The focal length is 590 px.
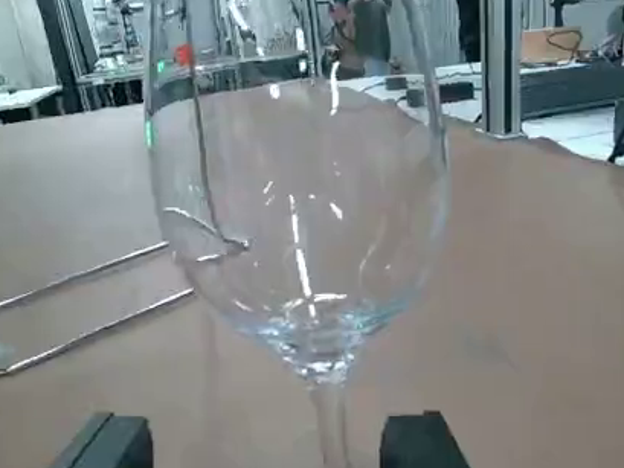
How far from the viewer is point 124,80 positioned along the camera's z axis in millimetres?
4013

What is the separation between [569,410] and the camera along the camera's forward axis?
0.906 feet

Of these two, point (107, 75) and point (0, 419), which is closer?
point (0, 419)

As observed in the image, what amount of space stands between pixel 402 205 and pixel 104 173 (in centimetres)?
84.5

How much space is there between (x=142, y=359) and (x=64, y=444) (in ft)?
0.27

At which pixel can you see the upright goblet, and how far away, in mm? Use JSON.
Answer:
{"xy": [299, 208], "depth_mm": 134}

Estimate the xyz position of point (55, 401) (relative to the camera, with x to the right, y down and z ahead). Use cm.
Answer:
(-14.5, 9.5, 32.9)

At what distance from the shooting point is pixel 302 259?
0.450 ft

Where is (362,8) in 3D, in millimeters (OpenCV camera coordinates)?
(11, -48, 127)

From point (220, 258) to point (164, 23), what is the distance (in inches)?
2.14

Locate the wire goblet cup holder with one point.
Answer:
(70, 342)

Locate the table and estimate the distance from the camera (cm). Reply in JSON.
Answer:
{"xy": [609, 320], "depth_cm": 34.8}

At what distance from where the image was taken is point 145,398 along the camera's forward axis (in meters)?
0.32

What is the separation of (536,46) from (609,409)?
1.61 m

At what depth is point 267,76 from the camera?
126 millimetres

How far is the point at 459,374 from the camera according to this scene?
1.030 ft

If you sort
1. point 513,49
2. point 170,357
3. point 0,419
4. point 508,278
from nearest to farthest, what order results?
point 0,419
point 170,357
point 508,278
point 513,49

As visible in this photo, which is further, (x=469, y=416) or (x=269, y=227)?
(x=469, y=416)

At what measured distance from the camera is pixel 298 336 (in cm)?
14.7

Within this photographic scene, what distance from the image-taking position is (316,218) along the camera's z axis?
135mm
